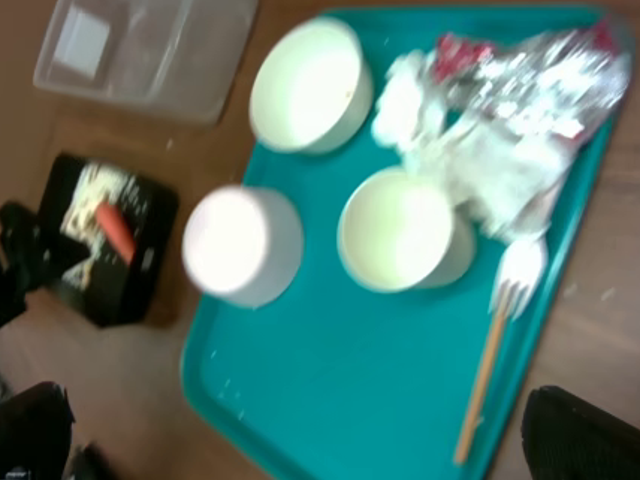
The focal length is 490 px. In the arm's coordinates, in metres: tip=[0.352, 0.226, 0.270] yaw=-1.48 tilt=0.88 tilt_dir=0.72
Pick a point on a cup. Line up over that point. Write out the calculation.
Cup: pixel (398, 234)
Going straight down, the gripper lands at: (545, 373)
Error right in the picture ~ -0.067 m
Error up in the picture ~ 0.087 m
Picture right, in the arm's axes = (cos(yaw), sin(yaw)) = (cos(-1.48), sin(-1.48)) = (0.091, -0.996)
Picture up, in the arm's axes = (-sin(yaw), cos(yaw)) = (0.996, 0.091)
Move = error right * picture right + error up * picture up = -0.067 * (0.091, -0.996) + 0.087 * (0.996, 0.091) = (0.081, 0.075) m
Target = tip + move = (0.352, 0.226) + (0.081, 0.075) = (0.433, 0.301) m
Distance to move = sqrt(0.081**2 + 0.075**2) = 0.110 m
Already lined up (within 0.02 m)? 0.110 >= 0.02, so no
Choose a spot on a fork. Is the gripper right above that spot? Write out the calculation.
Fork: pixel (491, 358)
Going straight down, the gripper lands at: (545, 373)
Error right in the picture ~ -0.032 m
Error up in the picture ~ 0.009 m
Picture right, in the arm's axes = (cos(yaw), sin(yaw)) = (cos(-1.48), sin(-1.48)) = (0.091, -0.996)
Picture up, in the arm's axes = (-sin(yaw), cos(yaw)) = (0.996, 0.091)
Move = error right * picture right + error up * picture up = -0.032 * (0.091, -0.996) + 0.009 * (0.996, 0.091) = (0.006, 0.033) m
Target = tip + move = (0.352, 0.226) + (0.006, 0.033) = (0.358, 0.259) m
Distance to move = sqrt(0.006**2 + 0.033**2) = 0.034 m
Lined up (within 0.02 m)? 0.034 >= 0.02, so no
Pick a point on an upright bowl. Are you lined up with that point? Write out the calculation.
Upright bowl: pixel (308, 87)
Going straight down, the gripper lands at: (545, 373)
Error right in the picture ~ -0.175 m
Error up in the picture ~ 0.259 m
Picture right, in the arm's axes = (cos(yaw), sin(yaw)) = (cos(-1.48), sin(-1.48)) = (0.091, -0.996)
Picture up, in the arm's axes = (-sin(yaw), cos(yaw)) = (0.996, 0.091)
Move = error right * picture right + error up * picture up = -0.175 * (0.091, -0.996) + 0.259 * (0.996, 0.091) = (0.242, 0.198) m
Target = tip + move = (0.352, 0.226) + (0.242, 0.198) = (0.594, 0.424) m
Distance to move = sqrt(0.242**2 + 0.198**2) = 0.313 m
Lined up (within 0.02 m)? 0.313 >= 0.02, so no
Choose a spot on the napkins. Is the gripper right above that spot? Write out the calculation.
Napkins: pixel (411, 108)
Going straight down, the gripper lands at: (545, 373)
Error right in the picture ~ -0.070 m
Error up in the picture ~ 0.199 m
Picture right, in the arm's axes = (cos(yaw), sin(yaw)) = (cos(-1.48), sin(-1.48)) = (0.091, -0.996)
Picture up, in the arm's axes = (-sin(yaw), cos(yaw)) = (0.996, 0.091)
Move = error right * picture right + error up * picture up = -0.070 * (0.091, -0.996) + 0.199 * (0.996, 0.091) = (0.192, 0.088) m
Target = tip + move = (0.352, 0.226) + (0.192, 0.088) = (0.544, 0.314) m
Distance to move = sqrt(0.192**2 + 0.088**2) = 0.211 m
Lined up (within 0.02 m)? 0.211 >= 0.02, so no
